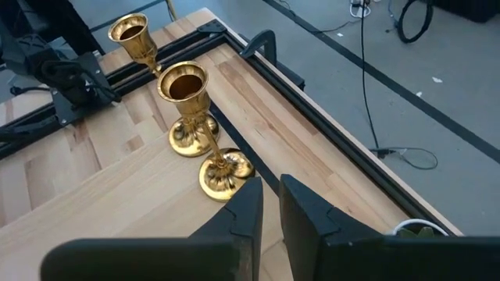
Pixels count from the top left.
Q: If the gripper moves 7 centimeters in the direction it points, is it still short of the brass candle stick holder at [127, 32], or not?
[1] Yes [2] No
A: [1] Yes
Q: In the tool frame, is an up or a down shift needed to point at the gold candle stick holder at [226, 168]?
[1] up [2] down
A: [2] down
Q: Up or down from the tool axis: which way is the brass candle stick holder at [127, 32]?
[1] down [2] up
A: [2] up
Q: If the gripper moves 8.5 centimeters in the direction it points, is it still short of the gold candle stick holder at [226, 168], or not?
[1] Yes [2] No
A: [1] Yes
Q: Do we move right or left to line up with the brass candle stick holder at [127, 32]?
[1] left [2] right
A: [1] left
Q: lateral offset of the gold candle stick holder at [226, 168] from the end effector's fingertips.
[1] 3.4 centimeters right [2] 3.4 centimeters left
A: [2] 3.4 centimeters left
